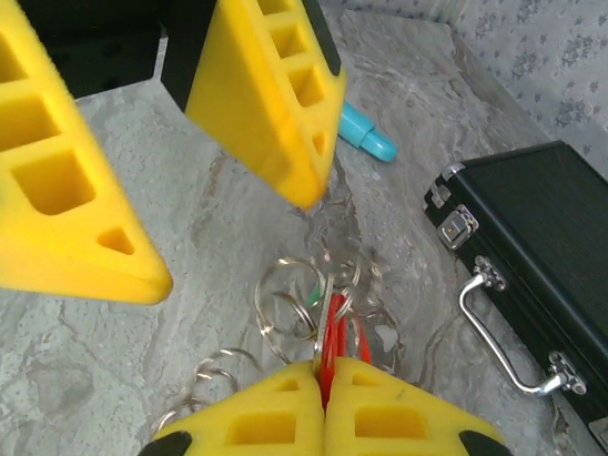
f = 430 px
Q1. How much depth separates point x=305, y=428 from point x=429, y=159?
[a] 14.4 centimeters
[b] 43.2 centimeters
[c] 25.0 centimeters
A1. b

Q2. Need depth of point x=17, y=12 from the camera.
[a] 5.6 centimeters
[b] 7.8 centimeters
[c] 11.1 centimeters
A2. b

Q3. the depth at point x=186, y=290?
[a] 31.3 centimeters
[b] 55.0 centimeters
A3. a

Q4. how far away is point x=174, y=245 from the camera in this shot
[a] 33.3 centimeters
[b] 7.4 centimeters
[c] 3.5 centimeters
[d] 15.7 centimeters
A4. a

Q5. Depth of point x=338, y=18 minus depth of point x=253, y=10?
[a] 54.8 centimeters
[b] 102.4 centimeters
A5. a

Q6. What's the as-the-crow-flies distance from point x=17, y=12 to point x=338, y=18?
[a] 65.1 centimeters
[b] 36.7 centimeters
A6. a

